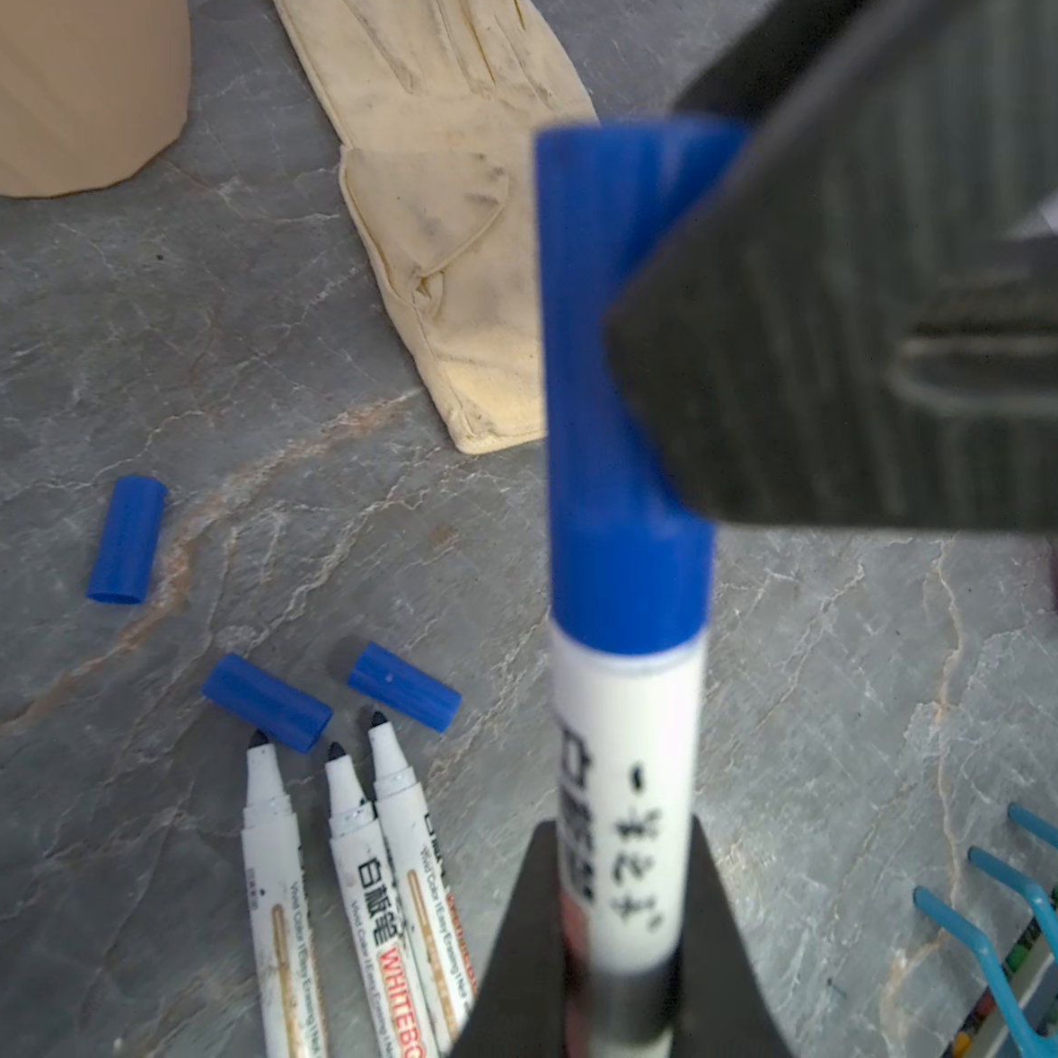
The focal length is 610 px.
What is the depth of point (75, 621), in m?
0.17
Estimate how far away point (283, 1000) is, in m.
0.15
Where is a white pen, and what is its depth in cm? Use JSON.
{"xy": [289, 984], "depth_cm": 15.5}
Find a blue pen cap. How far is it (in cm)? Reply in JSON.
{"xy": [265, 700], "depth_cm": 17.6}
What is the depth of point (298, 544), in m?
0.20
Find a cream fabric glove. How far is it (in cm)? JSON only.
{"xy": [439, 67], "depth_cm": 27.7}
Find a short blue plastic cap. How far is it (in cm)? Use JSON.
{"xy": [139, 494], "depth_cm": 18.0}
